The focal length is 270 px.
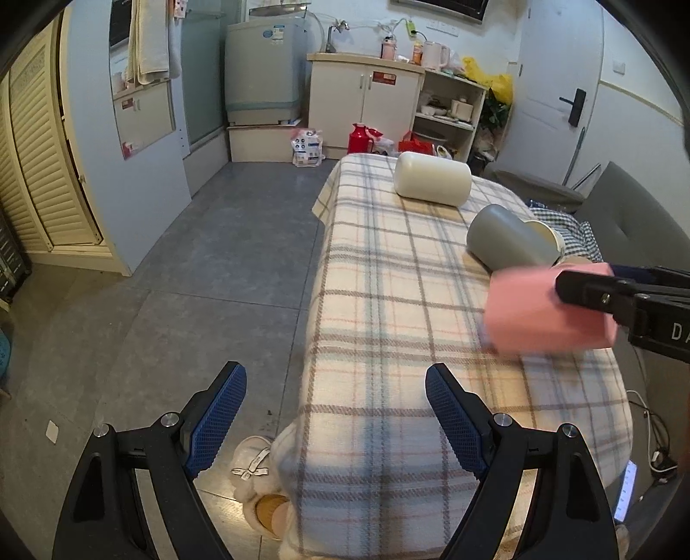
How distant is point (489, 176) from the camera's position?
0.849 meters

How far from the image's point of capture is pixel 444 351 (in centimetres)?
20.0

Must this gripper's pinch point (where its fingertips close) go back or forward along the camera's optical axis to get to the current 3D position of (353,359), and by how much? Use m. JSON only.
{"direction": "forward", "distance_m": 0.059}

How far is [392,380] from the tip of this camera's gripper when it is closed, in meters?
0.070

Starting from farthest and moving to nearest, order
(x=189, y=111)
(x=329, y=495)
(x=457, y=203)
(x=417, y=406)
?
(x=189, y=111) → (x=457, y=203) → (x=417, y=406) → (x=329, y=495)

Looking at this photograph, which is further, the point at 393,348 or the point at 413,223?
the point at 413,223

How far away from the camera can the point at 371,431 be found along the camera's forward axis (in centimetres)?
15.6

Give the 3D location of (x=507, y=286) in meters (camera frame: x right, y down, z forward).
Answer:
(0.131, -0.007, 0.172)

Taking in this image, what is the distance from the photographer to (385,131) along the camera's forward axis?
1.542 m

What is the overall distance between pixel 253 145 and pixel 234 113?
11.41 inches

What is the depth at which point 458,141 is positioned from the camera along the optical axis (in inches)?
65.69

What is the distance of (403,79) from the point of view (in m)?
1.246

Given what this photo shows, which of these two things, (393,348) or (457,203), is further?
(457,203)

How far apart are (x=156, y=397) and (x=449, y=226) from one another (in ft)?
2.708

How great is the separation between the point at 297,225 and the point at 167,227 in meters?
0.676

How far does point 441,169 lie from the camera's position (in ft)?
1.033

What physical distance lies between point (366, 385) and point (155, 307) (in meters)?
0.922

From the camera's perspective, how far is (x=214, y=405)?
0.078 meters

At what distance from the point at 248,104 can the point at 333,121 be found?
591 millimetres

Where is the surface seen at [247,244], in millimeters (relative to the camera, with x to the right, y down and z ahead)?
(-371, -216, 1065)

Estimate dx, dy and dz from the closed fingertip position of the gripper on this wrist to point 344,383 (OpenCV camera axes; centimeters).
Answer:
(0.7, 2.6, 4.7)

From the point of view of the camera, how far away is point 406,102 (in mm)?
1368

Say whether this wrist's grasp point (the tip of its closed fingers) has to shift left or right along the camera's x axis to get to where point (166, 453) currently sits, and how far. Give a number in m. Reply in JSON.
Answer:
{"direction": "left", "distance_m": 0.047}

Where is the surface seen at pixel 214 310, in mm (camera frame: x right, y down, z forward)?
(-405, 51, 829)

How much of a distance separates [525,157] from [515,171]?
0.862m

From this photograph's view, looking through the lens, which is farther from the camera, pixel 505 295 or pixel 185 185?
pixel 185 185

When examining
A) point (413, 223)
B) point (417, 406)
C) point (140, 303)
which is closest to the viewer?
point (417, 406)
